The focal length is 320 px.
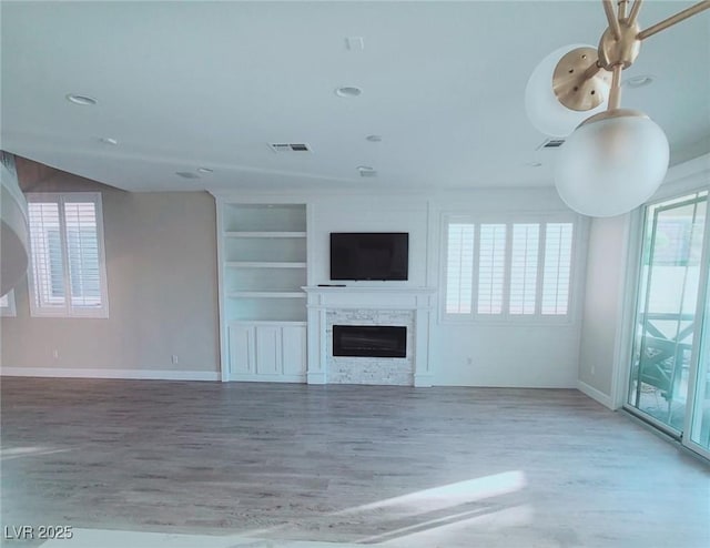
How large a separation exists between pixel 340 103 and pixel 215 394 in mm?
4043

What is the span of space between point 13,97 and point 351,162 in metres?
2.55

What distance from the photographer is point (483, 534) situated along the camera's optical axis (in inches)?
85.6

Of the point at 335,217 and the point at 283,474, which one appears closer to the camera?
the point at 283,474

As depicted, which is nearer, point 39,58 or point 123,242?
point 39,58

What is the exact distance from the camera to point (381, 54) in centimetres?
167

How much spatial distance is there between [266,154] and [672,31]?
2.90m

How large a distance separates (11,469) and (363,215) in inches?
176

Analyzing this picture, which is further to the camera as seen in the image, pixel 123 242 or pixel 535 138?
pixel 123 242

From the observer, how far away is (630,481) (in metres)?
2.66

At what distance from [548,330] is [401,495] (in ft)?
11.0

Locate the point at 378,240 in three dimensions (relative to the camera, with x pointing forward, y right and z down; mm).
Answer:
(4707, 346, -490)

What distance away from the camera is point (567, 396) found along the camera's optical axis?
4367 mm

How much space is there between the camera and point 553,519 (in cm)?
228

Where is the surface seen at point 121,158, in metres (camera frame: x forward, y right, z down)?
(3.32, -2.39, -1.19)

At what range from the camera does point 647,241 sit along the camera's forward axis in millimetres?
3756

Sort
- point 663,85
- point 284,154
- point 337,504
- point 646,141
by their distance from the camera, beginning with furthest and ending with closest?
point 284,154 → point 337,504 → point 663,85 → point 646,141

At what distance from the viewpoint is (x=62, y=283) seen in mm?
5012

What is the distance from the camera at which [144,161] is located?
342 cm

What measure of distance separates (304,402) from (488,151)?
3.60 meters

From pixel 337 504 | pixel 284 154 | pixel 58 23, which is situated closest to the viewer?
pixel 58 23

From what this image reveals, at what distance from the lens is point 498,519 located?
2293mm

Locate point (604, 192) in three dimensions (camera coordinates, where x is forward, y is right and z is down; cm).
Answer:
(66, 50, -17)
